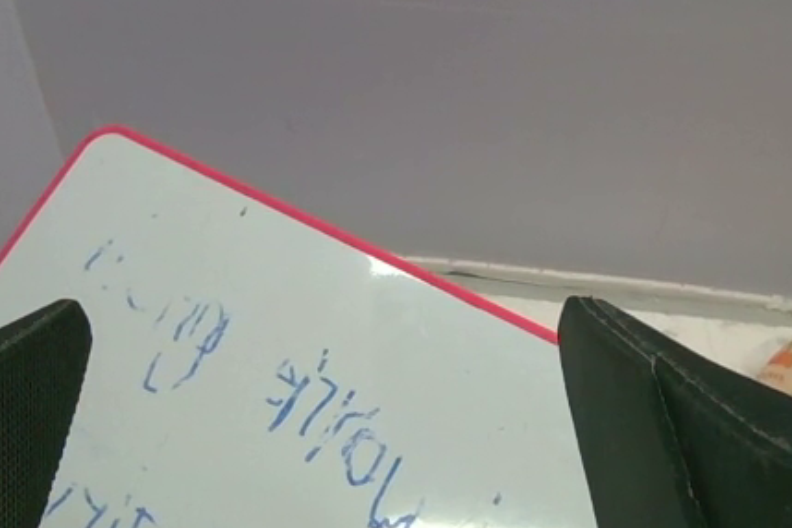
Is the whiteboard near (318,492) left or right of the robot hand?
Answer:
For the whiteboard, it's left.
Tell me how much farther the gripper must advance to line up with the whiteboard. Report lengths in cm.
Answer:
Estimated 7.2 centimetres.
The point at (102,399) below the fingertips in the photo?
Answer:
Yes.
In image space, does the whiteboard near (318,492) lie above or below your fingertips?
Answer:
The whiteboard near (318,492) appears below the fingertips in the image.
